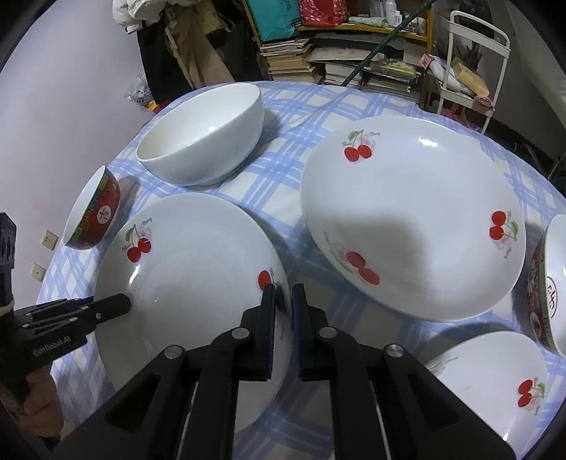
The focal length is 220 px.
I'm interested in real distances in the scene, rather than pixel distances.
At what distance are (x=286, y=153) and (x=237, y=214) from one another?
0.262 feet

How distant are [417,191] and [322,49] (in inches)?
34.14

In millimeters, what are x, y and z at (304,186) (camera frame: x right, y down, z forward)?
(15, -34, 149)

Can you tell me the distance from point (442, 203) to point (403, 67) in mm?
794

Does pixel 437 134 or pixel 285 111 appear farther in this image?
pixel 285 111

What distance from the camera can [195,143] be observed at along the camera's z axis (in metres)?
0.139

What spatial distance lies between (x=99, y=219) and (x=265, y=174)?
184 mm

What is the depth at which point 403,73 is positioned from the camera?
551 millimetres

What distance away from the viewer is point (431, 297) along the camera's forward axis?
112 mm

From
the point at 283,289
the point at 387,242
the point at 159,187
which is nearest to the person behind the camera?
the point at 283,289

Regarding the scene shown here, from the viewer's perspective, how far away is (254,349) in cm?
7.3

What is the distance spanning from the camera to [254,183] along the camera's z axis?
0.180m

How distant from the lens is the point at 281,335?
111 millimetres

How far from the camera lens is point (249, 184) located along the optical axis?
0.180 meters

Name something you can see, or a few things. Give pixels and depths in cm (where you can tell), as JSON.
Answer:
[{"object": "white bowl", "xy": [201, 134]}, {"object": "red-sided bowl", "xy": [96, 212], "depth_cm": 16.5}, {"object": "larger cherry plate", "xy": [410, 216], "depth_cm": 14.5}, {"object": "small cherry plate", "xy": [491, 382]}, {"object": "white cart", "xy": [474, 67]}, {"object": "white cherry plate", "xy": [191, 280], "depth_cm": 15.9}]

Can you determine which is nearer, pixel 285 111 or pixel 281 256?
pixel 281 256

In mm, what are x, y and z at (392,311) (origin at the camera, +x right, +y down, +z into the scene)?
(69, 48, 118)

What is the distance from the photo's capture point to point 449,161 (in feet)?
0.515
